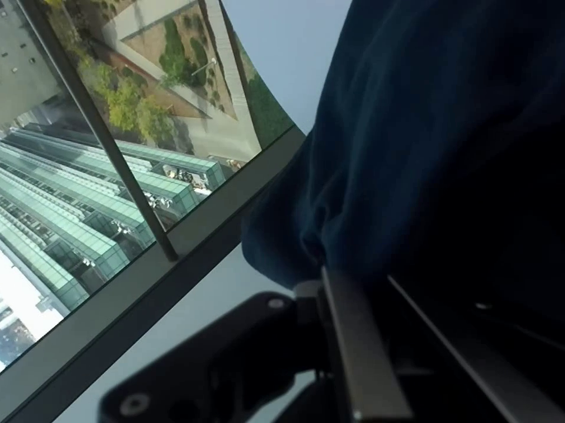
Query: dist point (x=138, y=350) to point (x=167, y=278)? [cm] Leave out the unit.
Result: 27
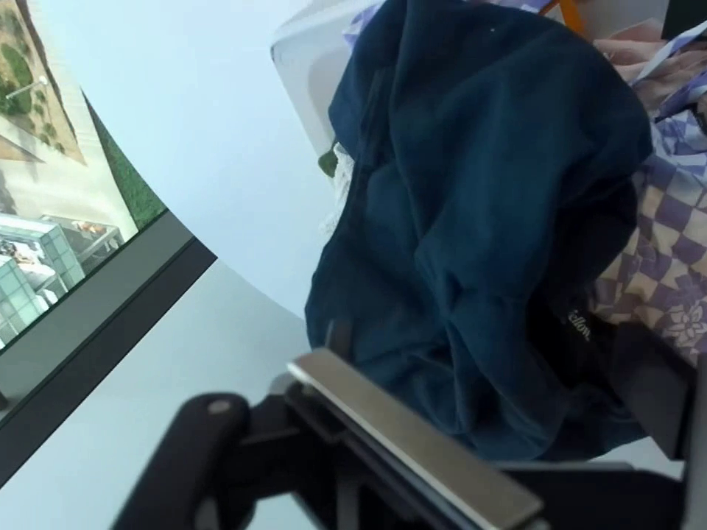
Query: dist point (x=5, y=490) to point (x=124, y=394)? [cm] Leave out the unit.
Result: 29
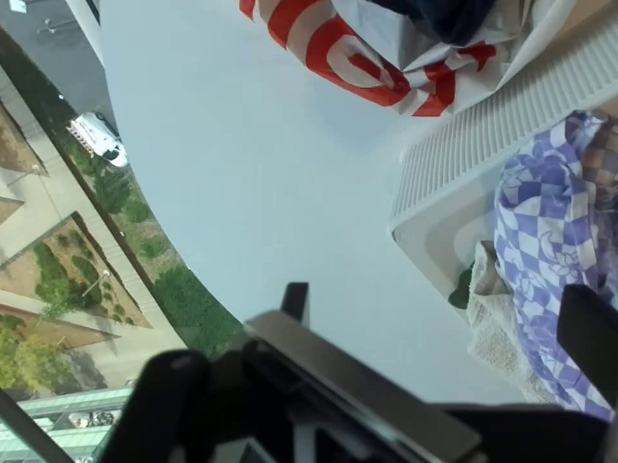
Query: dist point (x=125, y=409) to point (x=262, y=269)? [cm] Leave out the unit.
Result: 69
